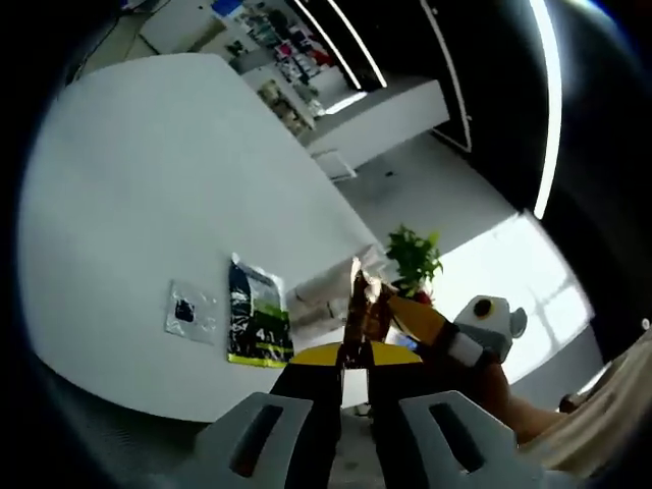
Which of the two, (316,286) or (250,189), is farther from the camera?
(250,189)

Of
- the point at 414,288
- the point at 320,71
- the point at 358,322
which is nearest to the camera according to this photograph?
the point at 358,322

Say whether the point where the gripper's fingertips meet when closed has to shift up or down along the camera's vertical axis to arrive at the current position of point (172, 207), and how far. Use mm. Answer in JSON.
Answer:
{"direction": "up", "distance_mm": 110}

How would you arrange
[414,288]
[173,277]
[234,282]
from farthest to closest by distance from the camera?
[414,288], [234,282], [173,277]

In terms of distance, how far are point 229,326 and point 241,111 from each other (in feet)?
2.251

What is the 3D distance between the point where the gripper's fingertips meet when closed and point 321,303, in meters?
0.221

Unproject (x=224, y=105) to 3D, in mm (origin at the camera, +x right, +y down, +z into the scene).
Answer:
(-366, -436, 458)

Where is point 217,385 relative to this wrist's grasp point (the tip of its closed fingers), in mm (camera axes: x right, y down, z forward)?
(-136, 92, 42)

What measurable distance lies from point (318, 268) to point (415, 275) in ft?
2.106

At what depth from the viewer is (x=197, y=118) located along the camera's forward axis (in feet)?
1.054

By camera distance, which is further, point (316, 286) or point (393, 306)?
point (316, 286)

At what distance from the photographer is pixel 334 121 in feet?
8.004

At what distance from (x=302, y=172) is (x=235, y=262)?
62.8 cm

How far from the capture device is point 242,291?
27.6 cm

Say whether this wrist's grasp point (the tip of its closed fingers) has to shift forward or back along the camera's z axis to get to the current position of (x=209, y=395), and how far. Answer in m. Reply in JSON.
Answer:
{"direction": "forward", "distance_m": 0.025}

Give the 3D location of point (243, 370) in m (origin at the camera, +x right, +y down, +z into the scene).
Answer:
(-0.124, 0.143, 0.210)

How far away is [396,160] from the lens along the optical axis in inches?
127.12

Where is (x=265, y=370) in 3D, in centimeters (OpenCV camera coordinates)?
(-10.7, 15.6, 23.9)

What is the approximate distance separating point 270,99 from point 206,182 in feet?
13.177

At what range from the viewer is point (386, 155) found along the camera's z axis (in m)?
3.349

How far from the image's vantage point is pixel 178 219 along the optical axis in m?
0.222

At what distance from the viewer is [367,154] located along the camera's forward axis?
9.063ft

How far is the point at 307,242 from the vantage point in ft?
1.843

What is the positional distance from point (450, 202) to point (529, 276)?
56.06 inches

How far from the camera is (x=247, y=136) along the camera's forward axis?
520 millimetres

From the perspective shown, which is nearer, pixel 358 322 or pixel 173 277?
pixel 358 322

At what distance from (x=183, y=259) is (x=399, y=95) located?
2.853 metres
